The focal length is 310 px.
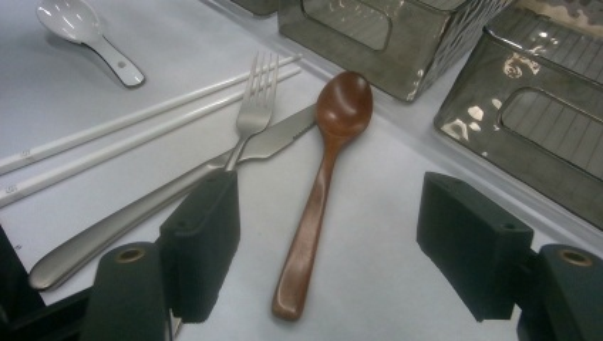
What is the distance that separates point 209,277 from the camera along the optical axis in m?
0.073

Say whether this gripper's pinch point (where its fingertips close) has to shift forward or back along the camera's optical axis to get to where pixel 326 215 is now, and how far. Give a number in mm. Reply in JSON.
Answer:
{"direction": "forward", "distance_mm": 75}

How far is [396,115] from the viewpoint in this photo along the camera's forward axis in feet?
0.792

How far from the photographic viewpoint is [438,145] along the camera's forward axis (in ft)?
0.741

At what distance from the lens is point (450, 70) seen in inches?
10.98

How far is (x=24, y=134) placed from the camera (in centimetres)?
20.9

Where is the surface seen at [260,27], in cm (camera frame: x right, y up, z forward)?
(-4.0, 14.1, 30.5)

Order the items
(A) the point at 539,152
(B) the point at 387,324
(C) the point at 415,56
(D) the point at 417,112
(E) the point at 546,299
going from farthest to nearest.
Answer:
(D) the point at 417,112 → (C) the point at 415,56 → (A) the point at 539,152 → (B) the point at 387,324 → (E) the point at 546,299

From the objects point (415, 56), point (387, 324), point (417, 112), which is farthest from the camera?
point (417, 112)

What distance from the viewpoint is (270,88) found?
23.1 centimetres

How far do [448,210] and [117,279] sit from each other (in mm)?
80

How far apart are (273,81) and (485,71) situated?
0.139m

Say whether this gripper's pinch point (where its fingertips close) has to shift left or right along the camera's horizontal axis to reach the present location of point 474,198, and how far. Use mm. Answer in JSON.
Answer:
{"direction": "right", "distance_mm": 36}

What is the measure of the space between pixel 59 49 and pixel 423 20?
0.297 m

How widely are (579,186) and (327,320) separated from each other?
0.548ft

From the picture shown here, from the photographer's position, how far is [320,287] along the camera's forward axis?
0.163 m

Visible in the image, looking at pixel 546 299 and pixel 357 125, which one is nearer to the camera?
pixel 546 299

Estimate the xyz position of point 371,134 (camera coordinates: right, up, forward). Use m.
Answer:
(0.052, 0.027, 0.229)

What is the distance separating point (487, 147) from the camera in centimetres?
20.8

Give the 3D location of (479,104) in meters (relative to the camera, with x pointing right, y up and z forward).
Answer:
(0.113, 0.042, 0.195)

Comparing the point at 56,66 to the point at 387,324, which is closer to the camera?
the point at 387,324

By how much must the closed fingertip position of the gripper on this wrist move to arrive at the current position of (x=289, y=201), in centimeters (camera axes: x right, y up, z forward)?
(-1.6, -1.2, 7.9)

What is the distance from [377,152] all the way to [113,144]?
181 mm

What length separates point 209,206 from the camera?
0.078 metres

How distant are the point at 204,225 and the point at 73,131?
20.2 centimetres

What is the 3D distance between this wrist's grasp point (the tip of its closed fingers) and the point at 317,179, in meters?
0.078

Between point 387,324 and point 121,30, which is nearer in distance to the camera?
point 387,324
